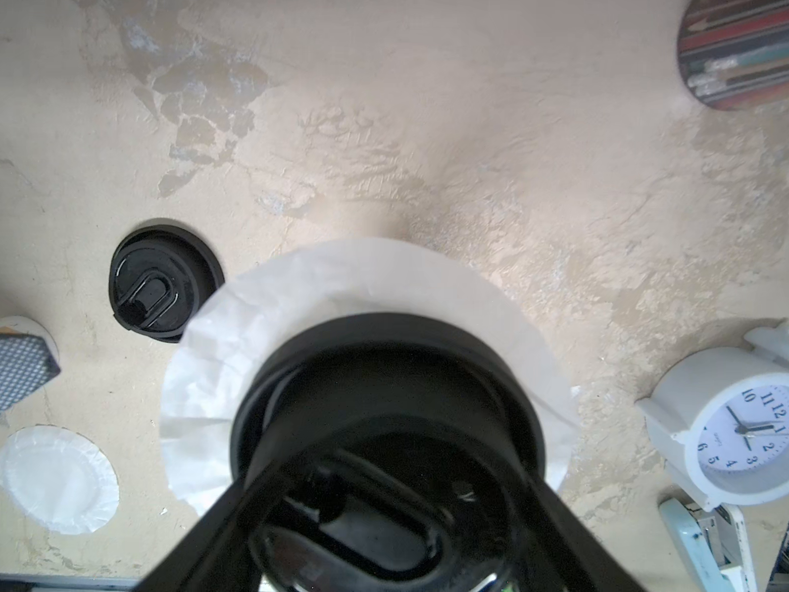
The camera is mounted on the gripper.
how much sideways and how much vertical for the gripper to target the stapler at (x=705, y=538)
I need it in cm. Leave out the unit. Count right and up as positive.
26.3, -20.8
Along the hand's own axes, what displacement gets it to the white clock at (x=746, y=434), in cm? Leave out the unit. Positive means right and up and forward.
27.3, -11.7, 12.2
